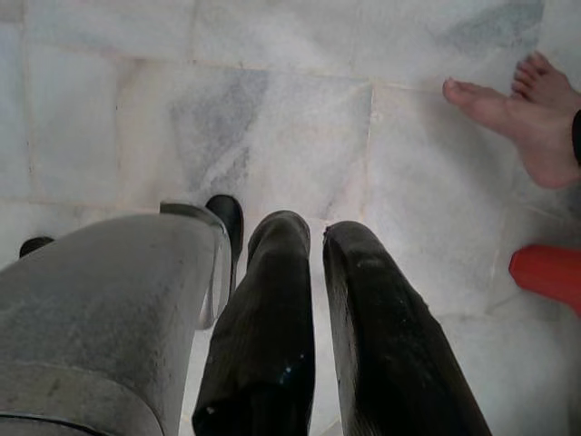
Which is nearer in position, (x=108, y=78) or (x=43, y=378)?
(x=43, y=378)

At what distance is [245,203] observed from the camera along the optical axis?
628 millimetres

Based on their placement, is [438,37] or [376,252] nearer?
[376,252]

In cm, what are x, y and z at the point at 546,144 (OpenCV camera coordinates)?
(32.7, -8.7, 45.9)

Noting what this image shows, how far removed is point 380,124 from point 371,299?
60.4cm

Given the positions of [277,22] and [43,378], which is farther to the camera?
[277,22]

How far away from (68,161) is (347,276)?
668 millimetres

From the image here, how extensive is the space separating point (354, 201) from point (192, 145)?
29.1 cm

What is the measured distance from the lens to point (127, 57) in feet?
1.974

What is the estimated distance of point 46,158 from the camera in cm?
60.8

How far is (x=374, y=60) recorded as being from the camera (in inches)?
24.29

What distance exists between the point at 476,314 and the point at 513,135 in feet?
1.130

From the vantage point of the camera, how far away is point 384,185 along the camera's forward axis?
63.6 cm

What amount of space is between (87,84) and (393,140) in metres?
0.520

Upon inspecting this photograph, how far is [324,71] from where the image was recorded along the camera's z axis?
2.012 ft

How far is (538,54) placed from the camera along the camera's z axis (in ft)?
2.037

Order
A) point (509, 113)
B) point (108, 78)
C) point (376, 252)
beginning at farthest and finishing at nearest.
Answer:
point (108, 78) → point (509, 113) → point (376, 252)

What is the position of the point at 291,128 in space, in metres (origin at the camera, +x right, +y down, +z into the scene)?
(0.005, -0.143, 0.618)

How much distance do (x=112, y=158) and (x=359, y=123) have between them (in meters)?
0.420

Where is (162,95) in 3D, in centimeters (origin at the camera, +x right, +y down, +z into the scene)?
(-21.0, -19.5, 60.7)

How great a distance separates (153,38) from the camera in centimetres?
60.1

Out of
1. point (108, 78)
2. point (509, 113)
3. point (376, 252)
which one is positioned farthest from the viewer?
point (108, 78)

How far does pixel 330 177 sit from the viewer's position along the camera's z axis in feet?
2.071
